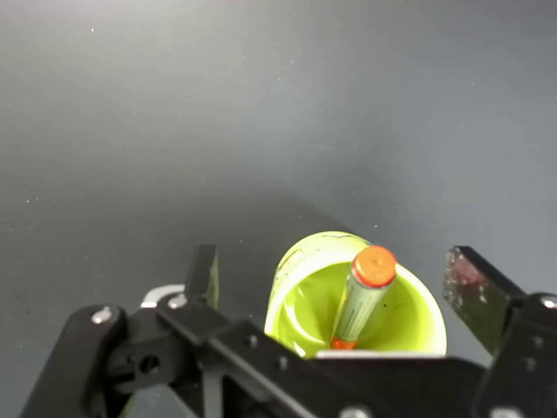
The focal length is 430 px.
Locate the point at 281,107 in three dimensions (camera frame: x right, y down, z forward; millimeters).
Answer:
(2, -70, 292)

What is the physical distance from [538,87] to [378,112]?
0.102 metres

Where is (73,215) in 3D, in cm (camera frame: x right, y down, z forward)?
(-15.0, 0.4, 30.3)

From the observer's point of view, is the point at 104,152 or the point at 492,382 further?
the point at 104,152

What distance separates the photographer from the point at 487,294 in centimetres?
13.6

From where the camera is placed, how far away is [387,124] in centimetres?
29.1

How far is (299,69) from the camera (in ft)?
0.949

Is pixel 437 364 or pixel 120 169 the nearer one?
pixel 437 364

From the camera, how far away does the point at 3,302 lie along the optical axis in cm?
31.2

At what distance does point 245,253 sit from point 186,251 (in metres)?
0.042

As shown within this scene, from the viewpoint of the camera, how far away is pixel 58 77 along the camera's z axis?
0.967ft

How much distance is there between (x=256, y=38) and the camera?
0.946ft

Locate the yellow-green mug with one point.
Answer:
[298,272]

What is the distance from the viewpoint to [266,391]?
0.257 ft

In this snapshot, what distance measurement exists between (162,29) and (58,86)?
85mm

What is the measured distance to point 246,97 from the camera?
292mm

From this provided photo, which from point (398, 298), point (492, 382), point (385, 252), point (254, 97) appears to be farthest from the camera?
point (254, 97)

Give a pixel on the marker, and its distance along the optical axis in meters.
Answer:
[362, 302], 0.199 meters

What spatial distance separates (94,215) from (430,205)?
0.777 ft
